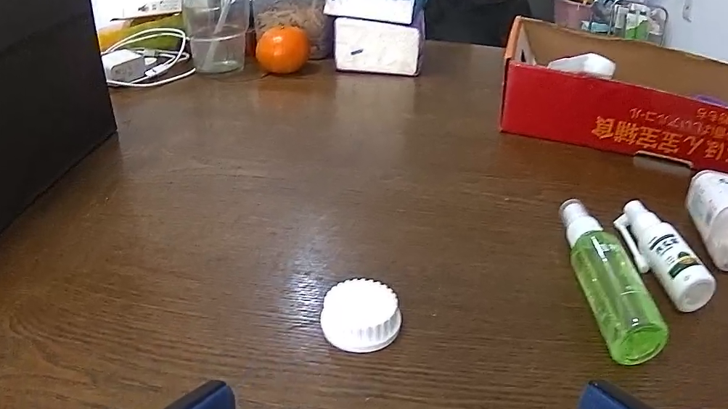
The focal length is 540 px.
Assuming grippers parked at each side edge of the image and the closer one picks things up, will the right gripper pick up the small spray bottle seen at <635, 332>? Yes.
Relative to the small spray bottle seen at <635, 332>, is steering to the left a move away from or toward it? Away from.
